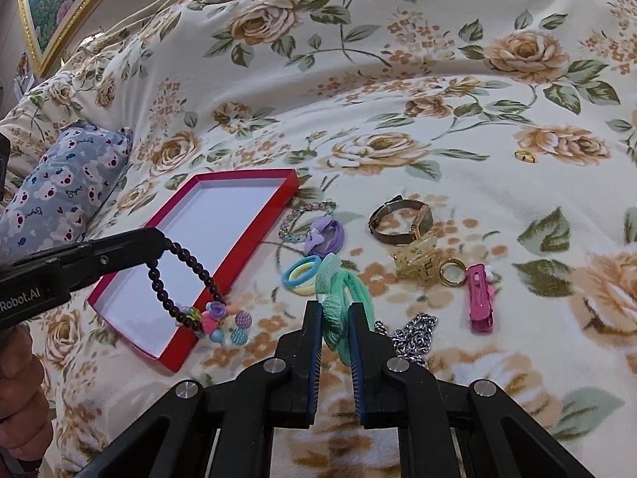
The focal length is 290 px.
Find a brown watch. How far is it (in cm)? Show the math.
Position in the image: (423, 223)
Edges: (373, 235), (429, 206)
Apparent span = √((429 - 373)² + (235 - 206)²) = 63 px
True span ≈ 6.1 cm
Distance = focal length × true span / apparent span = 290 × 6.1 / 63 = 28.1 cm
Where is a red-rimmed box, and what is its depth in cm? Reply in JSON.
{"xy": [220, 215], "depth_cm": 38.7}
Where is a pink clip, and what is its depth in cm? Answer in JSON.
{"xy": [482, 322], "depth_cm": 16.7}
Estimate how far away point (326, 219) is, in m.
0.29
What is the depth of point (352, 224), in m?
0.30
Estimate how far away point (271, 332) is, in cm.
21.8
